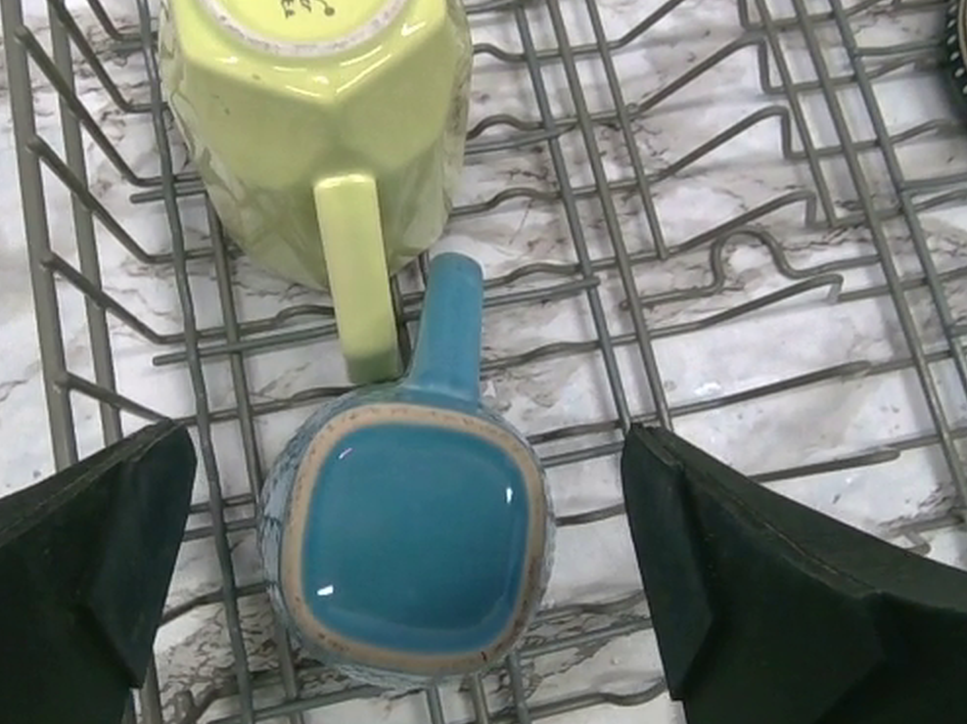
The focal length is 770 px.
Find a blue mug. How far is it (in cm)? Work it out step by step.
Location: (406, 509)
Opposite edges: (260, 523), (526, 442)
Span in pixels = √((526 − 260)² + (523 − 442)²) = 278 px
Real span ≈ 5.6 cm
Distance from the camera = focal length × real span / span in pixels = 770 × 5.6 / 278 = 15.5 cm
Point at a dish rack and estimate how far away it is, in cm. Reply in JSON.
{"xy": [801, 210], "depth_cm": 29.6}
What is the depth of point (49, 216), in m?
0.28
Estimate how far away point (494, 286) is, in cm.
27.9
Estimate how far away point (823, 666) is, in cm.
7.2
